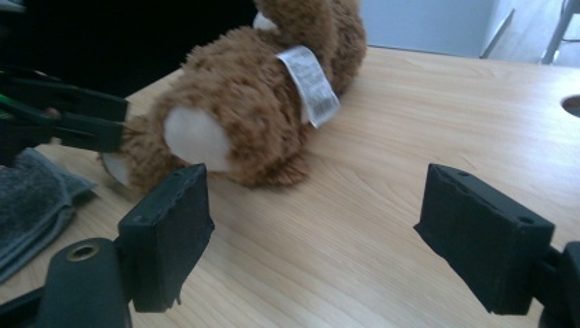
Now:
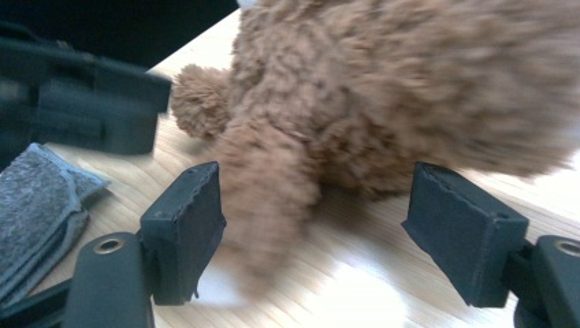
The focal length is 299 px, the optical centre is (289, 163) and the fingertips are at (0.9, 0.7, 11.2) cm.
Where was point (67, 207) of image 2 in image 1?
[60, 201]
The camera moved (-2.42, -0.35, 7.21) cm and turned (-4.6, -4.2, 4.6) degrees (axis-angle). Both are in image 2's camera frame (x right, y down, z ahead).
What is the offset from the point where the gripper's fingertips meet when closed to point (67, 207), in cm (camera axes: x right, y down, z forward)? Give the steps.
Same point in image 1: (60, 201)
Lens distortion: small
Corrected for the turn = (60, 201) rotated by (4.6, 4.2, -4.6) degrees = (97, 192)
Disparity in x = 97 - 67 = 30 px
Pixels from centre = 97 - 289 = -192 px
Depth = (focal length * move right - pixels from centre * move ahead) / disparity = (299 * (-2.42) - (-192) * 7.21) / 30 = (-723.58 - (-1384.32)) / 30 = 660.74 / 30 = 22.0 cm
Right of the camera ≈ -16.6 cm
Down from the camera ≈ 3.2 cm
From the fingertips = (right, down, depth) - fingertips = (-16.6, 3.2, 22.0) - (0.9, 0.7, 11.2) = (-17.5, 2.5, 10.8) cm
Between the fingers? no
